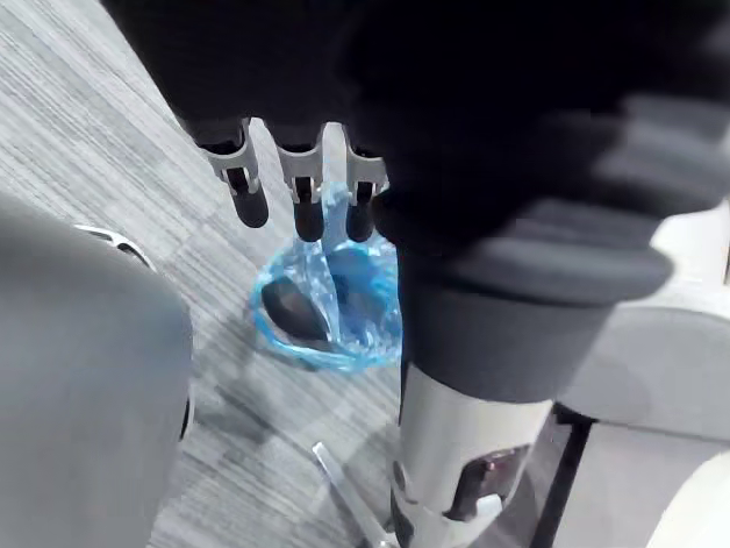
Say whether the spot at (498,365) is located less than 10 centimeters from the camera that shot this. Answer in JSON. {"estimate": true}
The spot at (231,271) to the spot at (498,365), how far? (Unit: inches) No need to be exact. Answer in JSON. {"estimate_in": 23}
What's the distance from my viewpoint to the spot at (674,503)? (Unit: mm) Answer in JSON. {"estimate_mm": 237}
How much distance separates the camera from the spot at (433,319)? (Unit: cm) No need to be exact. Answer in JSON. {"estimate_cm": 7}
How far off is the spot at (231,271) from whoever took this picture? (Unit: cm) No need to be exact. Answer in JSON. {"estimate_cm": 59}
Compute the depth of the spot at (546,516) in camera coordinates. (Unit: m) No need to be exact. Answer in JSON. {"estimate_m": 0.86}
